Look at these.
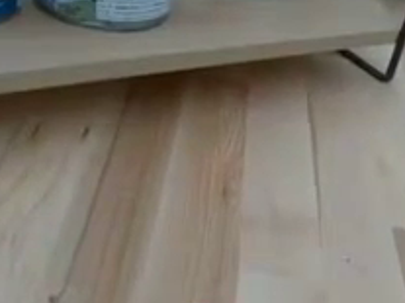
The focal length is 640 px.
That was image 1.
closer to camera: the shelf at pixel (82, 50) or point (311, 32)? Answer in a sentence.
I'd say the shelf at pixel (82, 50).
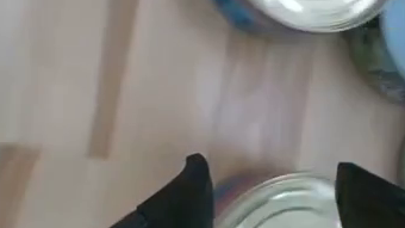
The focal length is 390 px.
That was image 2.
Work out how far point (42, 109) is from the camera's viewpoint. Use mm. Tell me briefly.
170 mm from the camera.
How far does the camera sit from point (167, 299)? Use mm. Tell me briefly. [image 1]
About 271 mm from the camera.
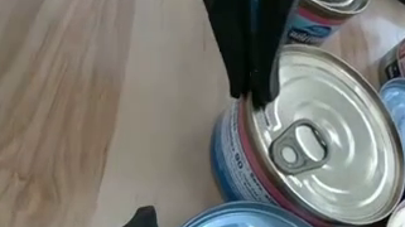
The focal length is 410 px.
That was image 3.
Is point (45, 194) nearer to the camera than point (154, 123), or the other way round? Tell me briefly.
Should be point (45, 194).
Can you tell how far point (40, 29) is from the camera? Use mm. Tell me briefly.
190 mm from the camera.
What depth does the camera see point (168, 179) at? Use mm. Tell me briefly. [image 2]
179 mm or so.
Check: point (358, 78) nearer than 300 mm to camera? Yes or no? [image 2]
yes
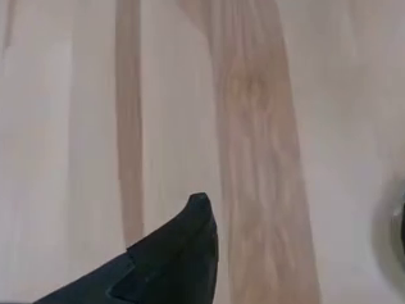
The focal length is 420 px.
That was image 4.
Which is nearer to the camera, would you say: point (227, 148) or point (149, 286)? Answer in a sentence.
That's point (149, 286).
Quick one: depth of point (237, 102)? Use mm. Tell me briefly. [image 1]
Approximately 421 mm.
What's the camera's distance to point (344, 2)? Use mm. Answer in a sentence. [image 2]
I'd estimate 153 mm.
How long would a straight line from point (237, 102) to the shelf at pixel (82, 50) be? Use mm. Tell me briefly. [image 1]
Around 108 mm, point to point.
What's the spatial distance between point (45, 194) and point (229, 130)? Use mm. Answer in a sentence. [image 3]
The distance is about 73 mm.
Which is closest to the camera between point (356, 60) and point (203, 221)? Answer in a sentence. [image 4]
Point (203, 221) sits closer.
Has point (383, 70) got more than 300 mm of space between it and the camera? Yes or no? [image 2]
no
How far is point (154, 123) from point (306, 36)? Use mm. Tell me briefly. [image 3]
Roughly 109 mm.
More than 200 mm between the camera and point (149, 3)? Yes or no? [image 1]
yes
